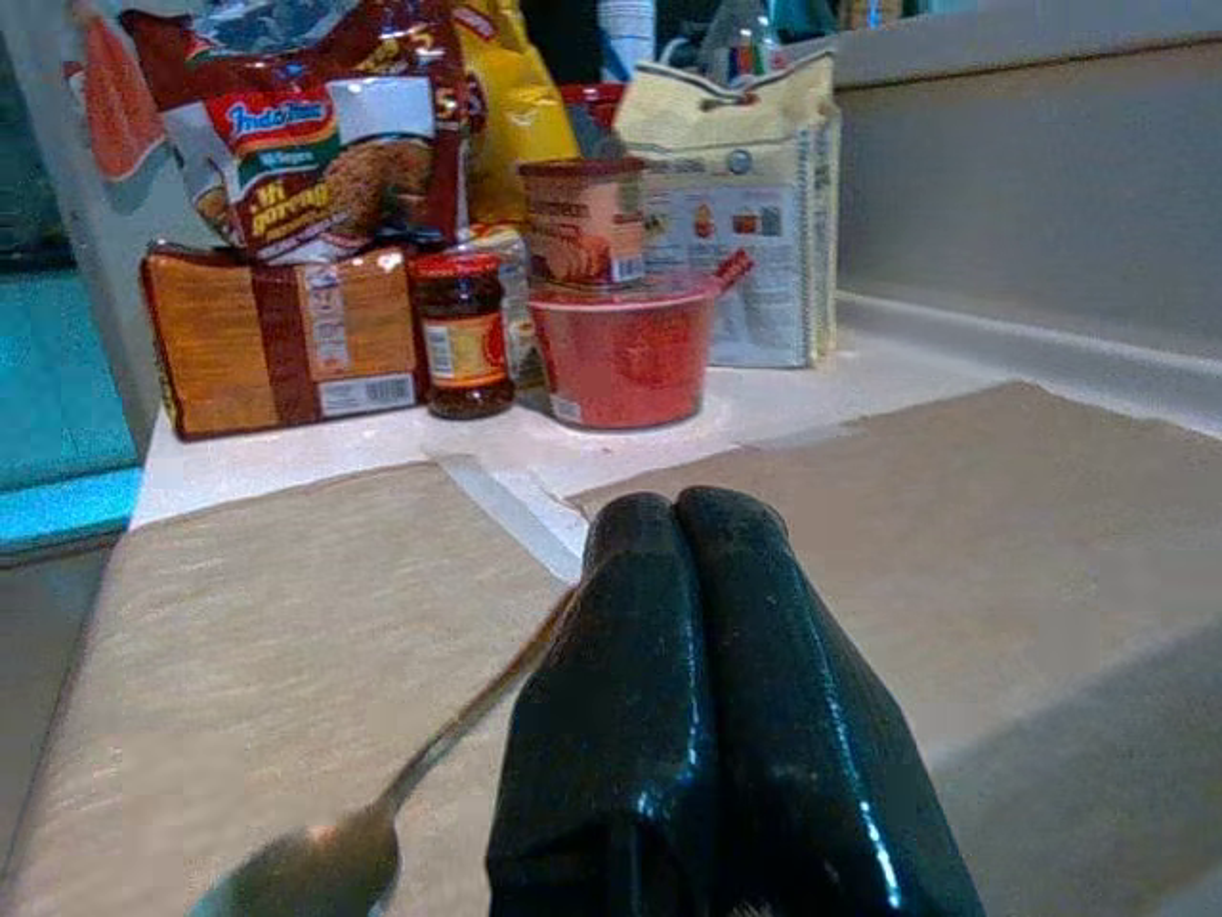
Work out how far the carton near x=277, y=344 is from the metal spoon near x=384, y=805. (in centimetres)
Roughly 36.7 cm.
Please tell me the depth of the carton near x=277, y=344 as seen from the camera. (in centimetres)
The camera is 50.1 cm from the carton near x=277, y=344.
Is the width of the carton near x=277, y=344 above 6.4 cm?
yep
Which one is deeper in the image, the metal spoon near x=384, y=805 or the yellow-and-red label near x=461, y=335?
the yellow-and-red label
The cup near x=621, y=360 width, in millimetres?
It measures about 104 mm.
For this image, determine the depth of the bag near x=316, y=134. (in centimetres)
Maybe 47.4 cm.
